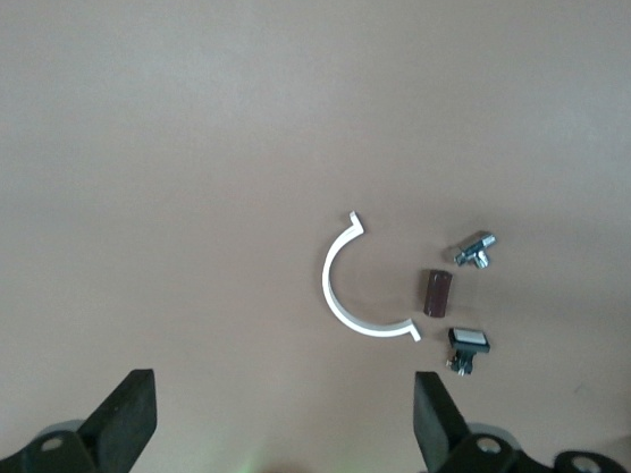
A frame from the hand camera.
- How much deeper does the surface at (x=272, y=385) sit in the image than the surface at (x=484, y=96)? Use a full sentence.
- The camera's distance to the surface at (x=272, y=385) is greater than its distance to the surface at (x=484, y=96) by 12.1 cm.
- How far away from the viewer does the surface at (x=520, y=33) sit? Tell me briefly.
- The surface at (x=520, y=33) sits 53.6 cm from the camera.
- Between the surface at (x=306, y=7) and the surface at (x=272, y=385), what's the distance? Use a full sentence.
- The real-world distance between the surface at (x=306, y=7) and the surface at (x=272, y=385) is approximately 53.7 cm.
- From the camera, how far is the surface at (x=597, y=346)? Use a full sentence.
- From the lens, the surface at (x=597, y=346) is about 61.6 cm away.
- What is the depth value of the surface at (x=306, y=7)? Use a full sentence.
- Looking through the camera, the surface at (x=306, y=7) is about 55.2 cm away.
- What's the z-distance of the surface at (x=344, y=174) from the camera? Tell me briefly.
- The surface at (x=344, y=174) sits 59.5 cm from the camera.
- In three-dimensional space, how far apart are the surface at (x=597, y=346) and the surface at (x=344, y=174)? Use a full sentence.
- Between the surface at (x=597, y=346) and the surface at (x=344, y=174), the distance is 42.9 cm.
- please estimate depth for the surface at (x=218, y=184)
Use a full sentence.
- The estimated depth of the surface at (x=218, y=184) from the camera is 61.5 cm.
